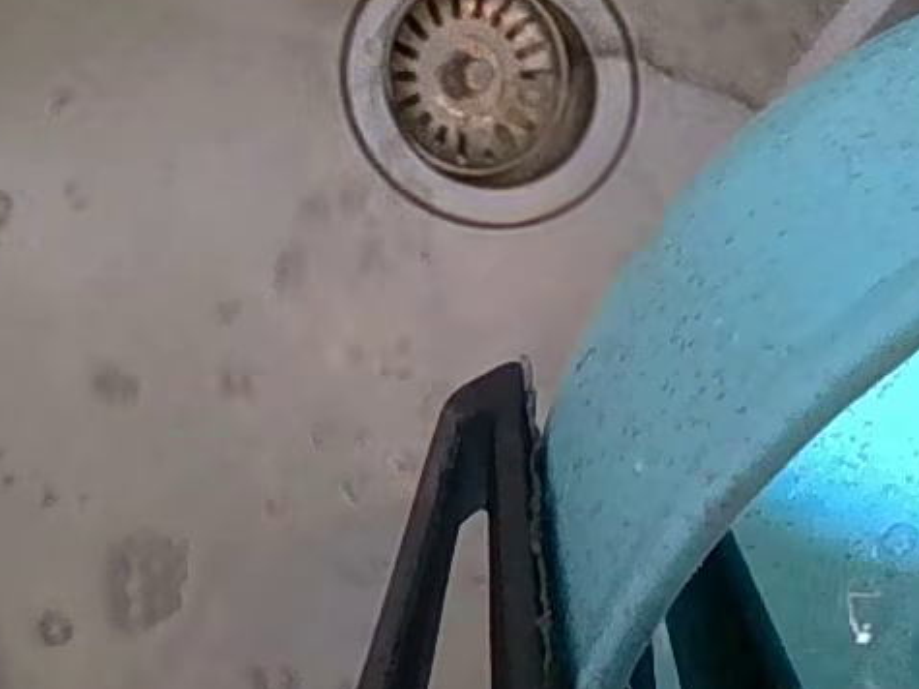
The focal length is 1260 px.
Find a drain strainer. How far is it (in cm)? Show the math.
Position in the image: (488, 78)
Opposite edges: (343, 81), (635, 81)
Apparent span = 635 - 343 = 292 px
Physical span ~ 11.7 cm
Distance = focal length * physical span / apparent span = 1260 * 11.7 / 292 = 50.5 cm
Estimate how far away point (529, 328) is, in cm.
49.2
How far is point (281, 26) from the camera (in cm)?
49.1
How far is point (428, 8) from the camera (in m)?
0.50
